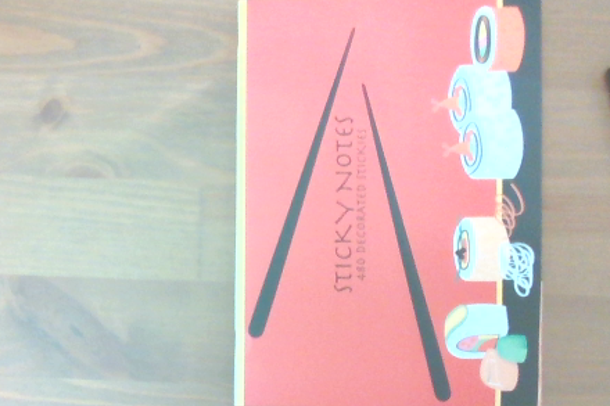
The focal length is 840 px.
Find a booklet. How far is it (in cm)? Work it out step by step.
Pixel: (383, 201)
Endpoints: (237, 201), (541, 201)
Span in the image = 541 - 237 = 304 px
Physical span ≈ 12.8 cm
Distance = focal length · physical span / span in the image = 840 · 12.8 / 304 = 35.4 cm
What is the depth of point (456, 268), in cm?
36.0
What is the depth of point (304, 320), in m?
0.36
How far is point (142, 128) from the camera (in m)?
0.37
